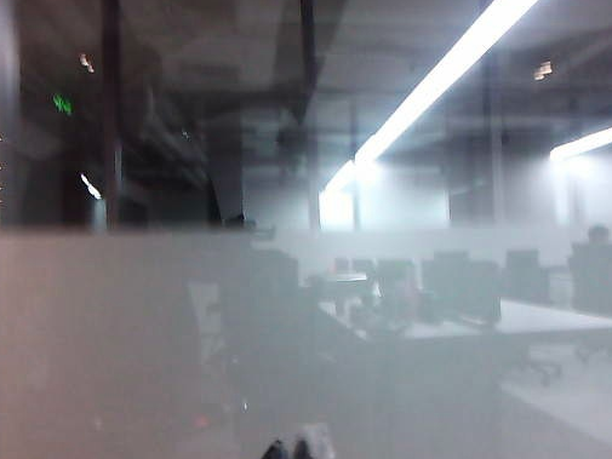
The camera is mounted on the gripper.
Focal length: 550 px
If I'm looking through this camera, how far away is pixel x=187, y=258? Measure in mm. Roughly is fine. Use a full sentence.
Along the camera's viewing axis, pixel x=187, y=258 is 393 mm out.
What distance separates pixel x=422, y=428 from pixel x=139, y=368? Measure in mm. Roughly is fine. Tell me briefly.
Straight-line distance, pixel x=422, y=428 to pixel x=139, y=368: 203 mm.
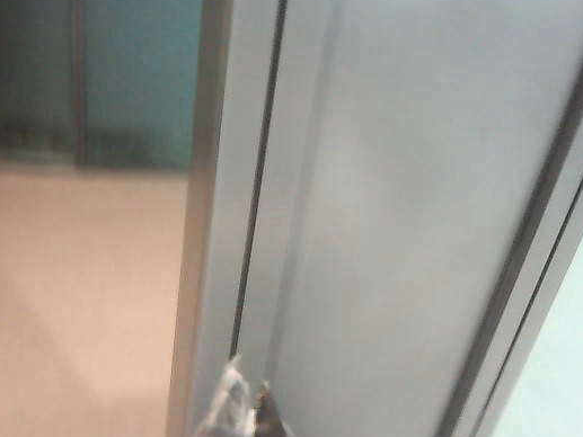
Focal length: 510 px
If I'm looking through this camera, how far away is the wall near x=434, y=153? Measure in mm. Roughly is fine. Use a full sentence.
Along the camera's viewing axis, the wall near x=434, y=153 is 349 mm out.
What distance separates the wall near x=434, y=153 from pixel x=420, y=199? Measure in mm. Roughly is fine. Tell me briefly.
Straight-line distance, the wall near x=434, y=153 to pixel x=420, y=199: 35 mm.
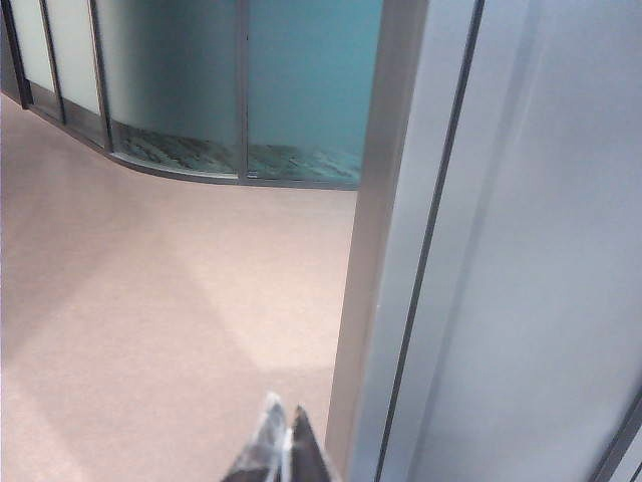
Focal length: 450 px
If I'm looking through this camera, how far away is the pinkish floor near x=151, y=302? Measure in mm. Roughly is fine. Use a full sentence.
Along the camera's viewing axis, the pinkish floor near x=151, y=302 is 1341 mm out.
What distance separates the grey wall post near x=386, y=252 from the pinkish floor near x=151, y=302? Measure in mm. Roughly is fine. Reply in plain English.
Straight-line distance, the grey wall post near x=386, y=252 to the pinkish floor near x=151, y=302: 1215 mm.
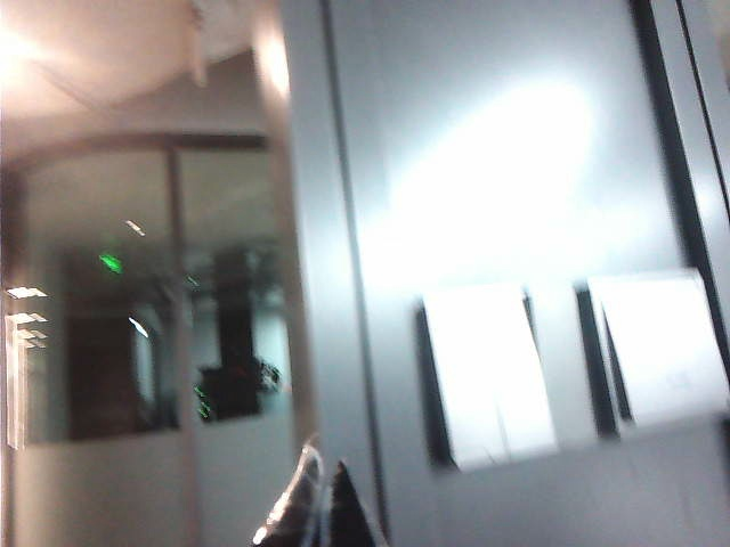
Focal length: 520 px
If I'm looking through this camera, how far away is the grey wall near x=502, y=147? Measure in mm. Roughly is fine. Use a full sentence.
Along the camera's viewing axis, the grey wall near x=502, y=147 is 307 mm out.
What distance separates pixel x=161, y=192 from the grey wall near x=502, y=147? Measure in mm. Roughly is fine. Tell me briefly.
Straight-line distance, pixel x=161, y=192 to the grey wall near x=502, y=147: 2192 mm.
